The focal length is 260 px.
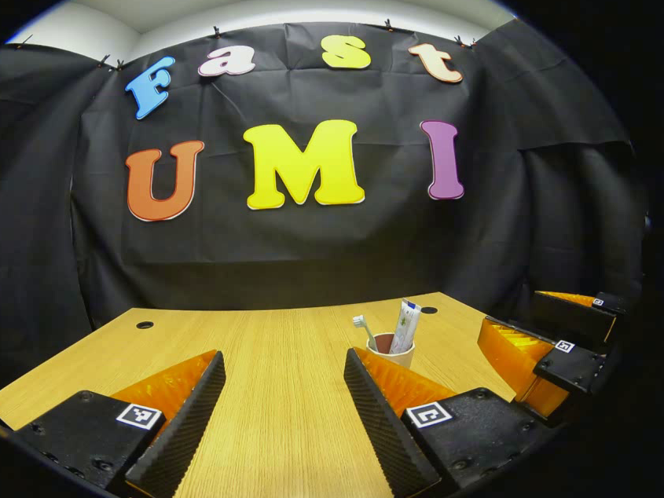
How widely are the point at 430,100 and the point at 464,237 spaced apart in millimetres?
603

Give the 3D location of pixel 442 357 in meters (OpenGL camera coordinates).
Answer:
(0.232, -0.240, -0.426)

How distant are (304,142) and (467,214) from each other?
59.6cm

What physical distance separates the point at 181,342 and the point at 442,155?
3.241 feet

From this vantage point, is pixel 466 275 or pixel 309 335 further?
pixel 466 275

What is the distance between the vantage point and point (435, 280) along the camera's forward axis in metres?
0.81

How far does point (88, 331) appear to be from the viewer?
0.52m

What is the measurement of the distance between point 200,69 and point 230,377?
112.8cm

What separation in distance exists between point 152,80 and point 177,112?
28.2 centimetres

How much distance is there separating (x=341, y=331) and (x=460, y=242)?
0.53m

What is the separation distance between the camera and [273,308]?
0.73 metres

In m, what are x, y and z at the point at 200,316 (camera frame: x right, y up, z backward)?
(-0.372, -0.226, -0.630)

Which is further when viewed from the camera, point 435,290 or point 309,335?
point 435,290

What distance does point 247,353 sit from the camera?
0.47 m

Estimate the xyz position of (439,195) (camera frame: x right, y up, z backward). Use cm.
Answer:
(35.4, 19.1, -74.9)

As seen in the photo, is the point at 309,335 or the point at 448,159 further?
the point at 448,159

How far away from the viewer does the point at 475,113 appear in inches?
28.63

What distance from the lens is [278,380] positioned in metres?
0.38

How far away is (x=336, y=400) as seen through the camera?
12.98 inches

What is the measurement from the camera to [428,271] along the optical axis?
806 mm

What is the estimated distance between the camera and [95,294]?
1.858 ft
